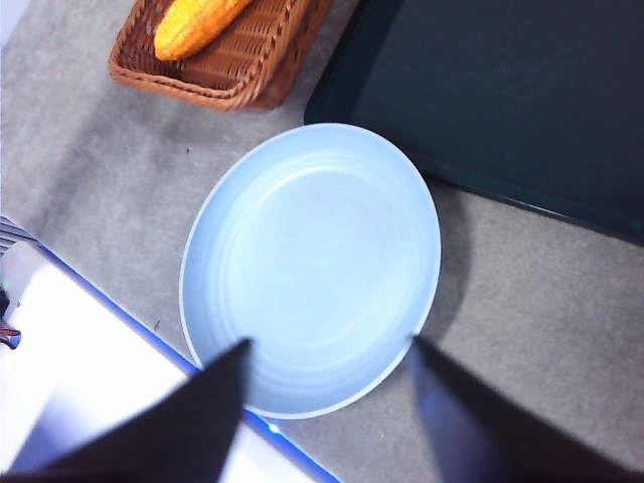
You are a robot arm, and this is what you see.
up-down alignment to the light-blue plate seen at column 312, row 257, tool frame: 0.06 m down
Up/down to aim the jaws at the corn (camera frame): Up
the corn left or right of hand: Left
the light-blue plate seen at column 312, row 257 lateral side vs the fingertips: Left
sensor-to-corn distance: 0.40 m
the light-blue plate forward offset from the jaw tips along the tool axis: 0.19 m
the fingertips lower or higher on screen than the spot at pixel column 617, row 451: Higher
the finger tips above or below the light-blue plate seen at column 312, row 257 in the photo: Below
